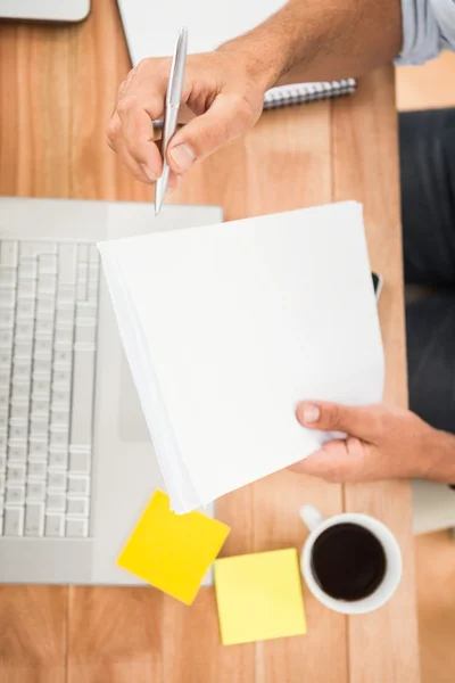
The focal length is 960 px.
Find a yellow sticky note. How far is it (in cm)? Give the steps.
Pixel: (173, 548)
Edges: (123, 549), (220, 549)
Span in pixels = 220 - 123 = 97 px
True span ≈ 8.5 cm
Depth = focal length × true span / span in pixels = 960 × 8.5 / 97 = 84.1 cm
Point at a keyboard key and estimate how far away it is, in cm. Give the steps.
Pixel: (82, 397)
Edges: (81, 445), (84, 350)
Span in pixels = √((84 - 81)² + (445 - 350)²) = 95 px
True span ≈ 8.6 cm
Depth = focal length × true span / span in pixels = 960 × 8.6 / 95 = 86.9 cm
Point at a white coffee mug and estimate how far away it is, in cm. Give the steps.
Pixel: (380, 536)
Edges: (303, 507), (388, 599)
Span in pixels = √((388 - 303)² + (599 - 507)²) = 125 px
True span ≈ 10.6 cm
Depth = focal length × true span / span in pixels = 960 × 10.6 / 125 = 81.4 cm
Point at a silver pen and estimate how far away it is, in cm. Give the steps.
Pixel: (171, 112)
Edges: (157, 214), (184, 27)
Span in pixels = √((184 - 157)² + (214 - 27)²) = 189 px
True span ≈ 14.0 cm
Depth = focal length × true span / span in pixels = 960 × 14.0 / 189 = 71.1 cm
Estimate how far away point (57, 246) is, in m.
0.88
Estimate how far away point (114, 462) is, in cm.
85.1
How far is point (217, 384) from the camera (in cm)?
74.1
